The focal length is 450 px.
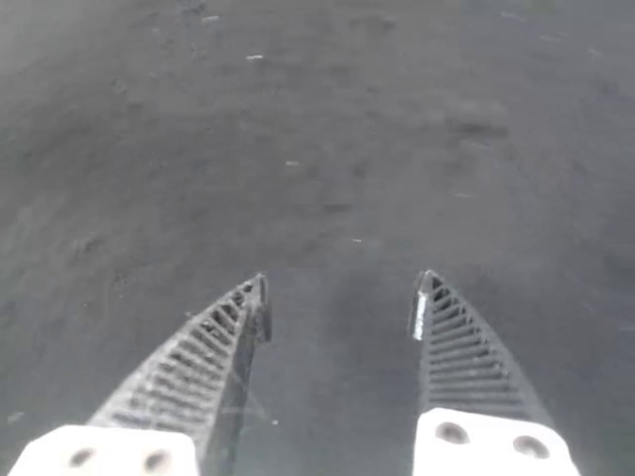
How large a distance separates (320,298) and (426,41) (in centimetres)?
10.9

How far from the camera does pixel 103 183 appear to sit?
17.2 centimetres

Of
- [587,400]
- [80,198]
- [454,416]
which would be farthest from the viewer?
[80,198]

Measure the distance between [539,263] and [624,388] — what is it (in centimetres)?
4.8

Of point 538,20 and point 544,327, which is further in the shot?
point 538,20

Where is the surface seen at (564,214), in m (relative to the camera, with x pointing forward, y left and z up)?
(0.162, -0.090, 0.006)

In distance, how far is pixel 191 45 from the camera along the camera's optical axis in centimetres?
18.3

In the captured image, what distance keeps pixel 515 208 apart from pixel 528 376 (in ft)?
0.19

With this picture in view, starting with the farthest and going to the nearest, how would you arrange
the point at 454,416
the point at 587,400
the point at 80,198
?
the point at 80,198
the point at 587,400
the point at 454,416

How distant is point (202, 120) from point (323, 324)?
9.1cm

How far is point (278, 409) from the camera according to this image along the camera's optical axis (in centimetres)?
15.2

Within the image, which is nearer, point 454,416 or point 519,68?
point 454,416

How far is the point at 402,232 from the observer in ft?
0.53

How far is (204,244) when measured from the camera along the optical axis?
6.50 inches

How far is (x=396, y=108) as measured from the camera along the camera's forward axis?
0.567ft

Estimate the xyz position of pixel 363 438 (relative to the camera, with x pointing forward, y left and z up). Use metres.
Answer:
(0.149, -0.017, -0.068)

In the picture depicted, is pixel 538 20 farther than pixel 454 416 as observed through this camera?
Yes

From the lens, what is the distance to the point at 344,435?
0.15 m

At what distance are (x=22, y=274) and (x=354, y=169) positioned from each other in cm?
12.8

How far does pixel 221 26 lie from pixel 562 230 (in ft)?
0.50

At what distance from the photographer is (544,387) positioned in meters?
0.15

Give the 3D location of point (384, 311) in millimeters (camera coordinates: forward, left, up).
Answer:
(157, -25, -28)

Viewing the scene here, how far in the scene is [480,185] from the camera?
16.5 cm
